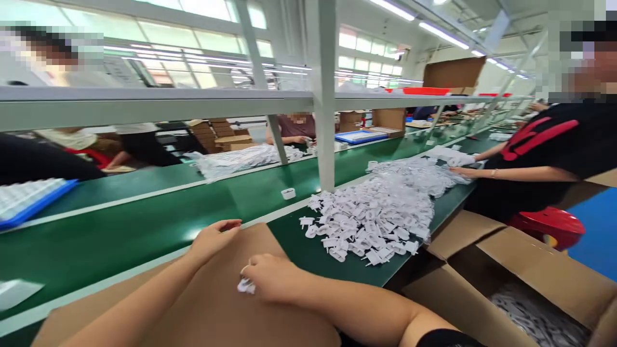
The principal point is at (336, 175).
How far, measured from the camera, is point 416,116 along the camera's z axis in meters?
2.52

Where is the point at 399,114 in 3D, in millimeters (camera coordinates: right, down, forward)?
(568, -730, 1350)

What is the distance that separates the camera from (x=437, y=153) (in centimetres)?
100.8

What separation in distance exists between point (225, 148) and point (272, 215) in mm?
2658

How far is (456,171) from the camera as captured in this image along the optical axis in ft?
2.36

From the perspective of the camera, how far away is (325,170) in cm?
51.1

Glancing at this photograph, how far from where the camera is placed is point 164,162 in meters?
1.82

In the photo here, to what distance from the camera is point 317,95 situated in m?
0.35

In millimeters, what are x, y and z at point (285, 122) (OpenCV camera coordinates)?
(-392, -544, 1148)

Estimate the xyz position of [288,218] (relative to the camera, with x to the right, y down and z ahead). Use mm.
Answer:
(-159, 184, 494)

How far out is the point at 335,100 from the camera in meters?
0.38

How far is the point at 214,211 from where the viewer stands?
1.808 feet

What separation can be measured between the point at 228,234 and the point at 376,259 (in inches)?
14.44

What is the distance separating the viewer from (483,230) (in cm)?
59.2

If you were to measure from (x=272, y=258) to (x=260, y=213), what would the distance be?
0.26 m

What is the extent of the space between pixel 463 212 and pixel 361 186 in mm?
528
